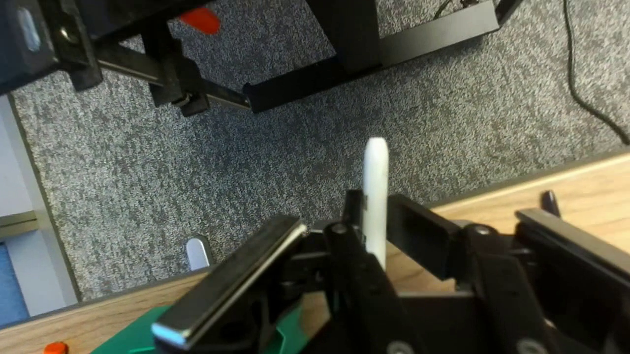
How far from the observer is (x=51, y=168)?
1166mm

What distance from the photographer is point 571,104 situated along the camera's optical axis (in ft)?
2.87

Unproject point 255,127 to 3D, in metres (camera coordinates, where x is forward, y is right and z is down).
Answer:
(1.025, -0.166, -0.142)

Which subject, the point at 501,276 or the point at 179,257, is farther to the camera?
the point at 179,257

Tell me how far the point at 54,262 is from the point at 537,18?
5.121ft

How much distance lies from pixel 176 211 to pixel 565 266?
110.0 centimetres

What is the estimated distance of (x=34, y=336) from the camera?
28.6 cm

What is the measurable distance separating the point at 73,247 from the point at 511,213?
4.370ft

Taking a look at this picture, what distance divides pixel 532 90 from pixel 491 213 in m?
0.83

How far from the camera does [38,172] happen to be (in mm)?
1177

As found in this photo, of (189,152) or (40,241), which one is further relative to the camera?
(40,241)

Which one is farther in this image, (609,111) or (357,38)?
(609,111)

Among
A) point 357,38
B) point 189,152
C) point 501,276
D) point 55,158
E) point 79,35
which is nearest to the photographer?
point 501,276

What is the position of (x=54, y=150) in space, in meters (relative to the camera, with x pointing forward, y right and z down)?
(1.158, -0.831, -0.085)

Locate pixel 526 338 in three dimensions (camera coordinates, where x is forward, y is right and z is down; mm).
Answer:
(70, 41, 31)

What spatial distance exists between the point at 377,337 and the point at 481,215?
0.17 meters

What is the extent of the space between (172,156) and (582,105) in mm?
1093

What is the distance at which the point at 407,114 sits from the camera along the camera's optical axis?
3.115 feet

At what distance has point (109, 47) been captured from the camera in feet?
0.67

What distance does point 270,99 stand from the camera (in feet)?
3.06

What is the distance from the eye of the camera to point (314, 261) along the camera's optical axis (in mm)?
120

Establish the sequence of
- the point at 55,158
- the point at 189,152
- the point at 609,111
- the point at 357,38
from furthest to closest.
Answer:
the point at 55,158 → the point at 189,152 → the point at 609,111 → the point at 357,38

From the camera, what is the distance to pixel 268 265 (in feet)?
0.35
